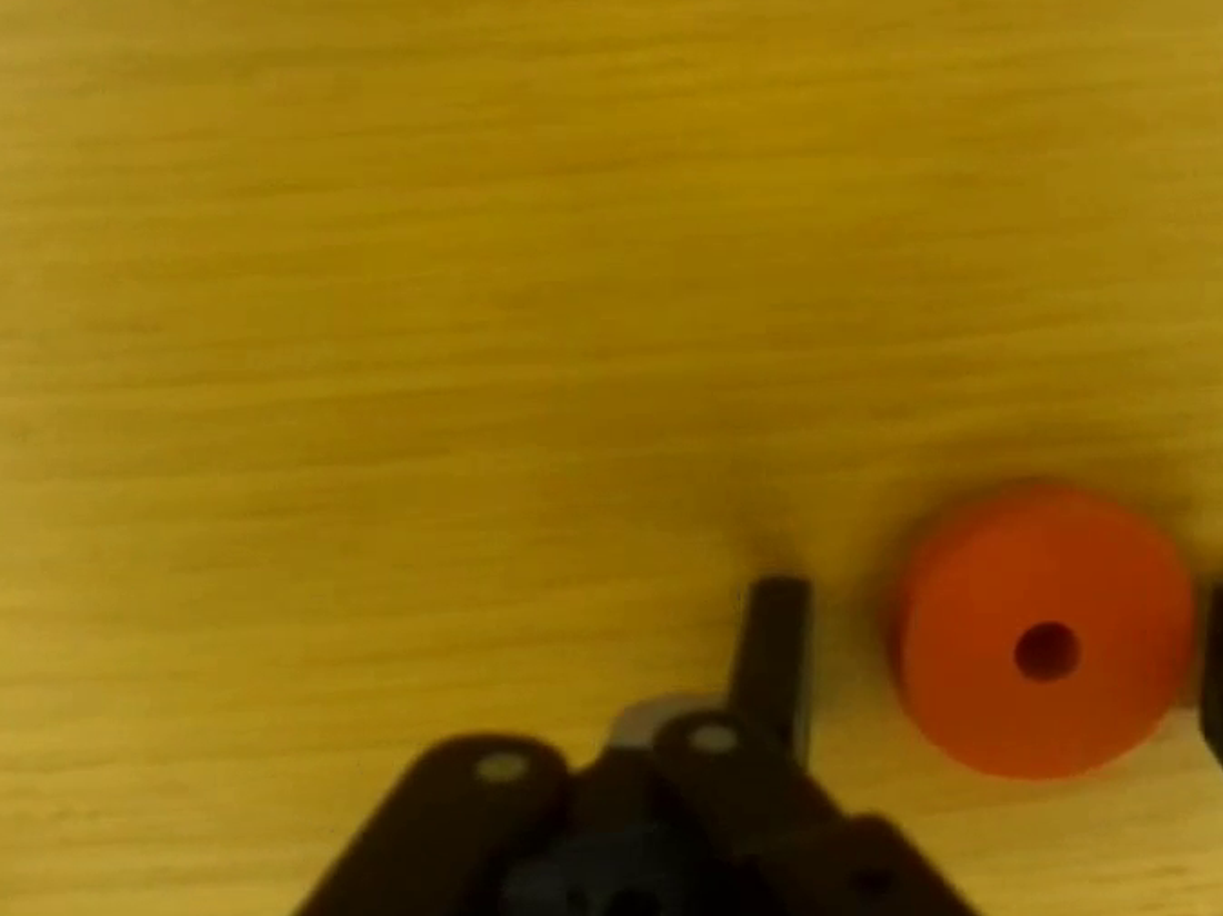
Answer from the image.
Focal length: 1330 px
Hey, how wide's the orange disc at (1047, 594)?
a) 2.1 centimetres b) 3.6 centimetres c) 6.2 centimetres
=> b
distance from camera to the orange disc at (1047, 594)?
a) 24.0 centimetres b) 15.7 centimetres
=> b
